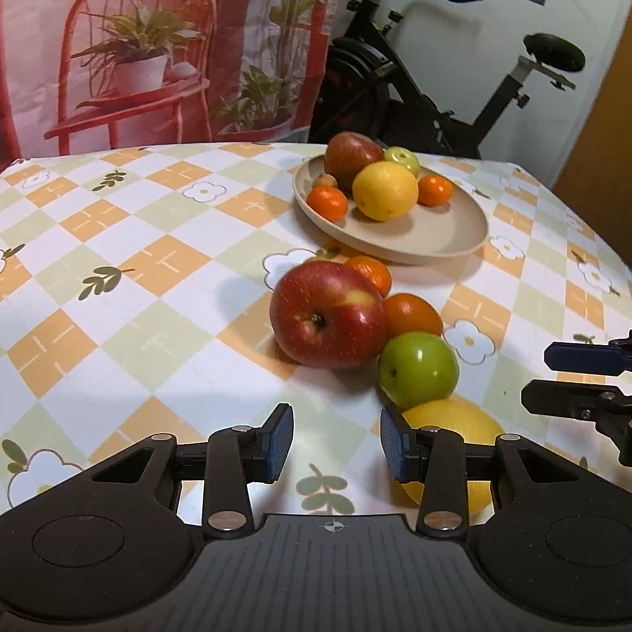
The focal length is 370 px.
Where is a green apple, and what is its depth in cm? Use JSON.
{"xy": [416, 365], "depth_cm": 18.9}
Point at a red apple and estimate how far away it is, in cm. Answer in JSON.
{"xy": [327, 315], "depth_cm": 19.0}
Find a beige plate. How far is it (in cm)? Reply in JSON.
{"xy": [422, 237], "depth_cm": 33.4}
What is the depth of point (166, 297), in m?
0.24
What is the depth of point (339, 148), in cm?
32.7
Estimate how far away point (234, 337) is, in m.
0.23
